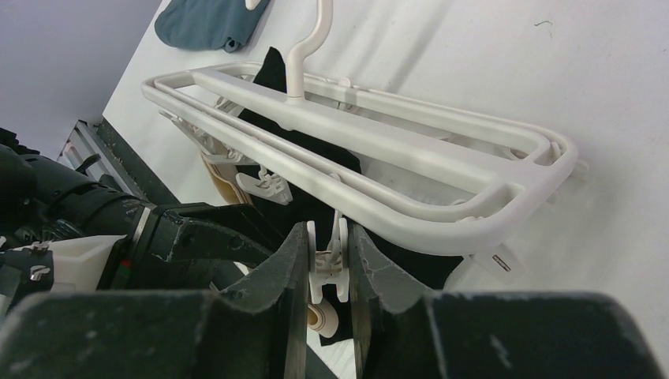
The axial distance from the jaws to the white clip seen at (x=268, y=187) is 3.1 in.
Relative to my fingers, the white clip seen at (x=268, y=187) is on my left.
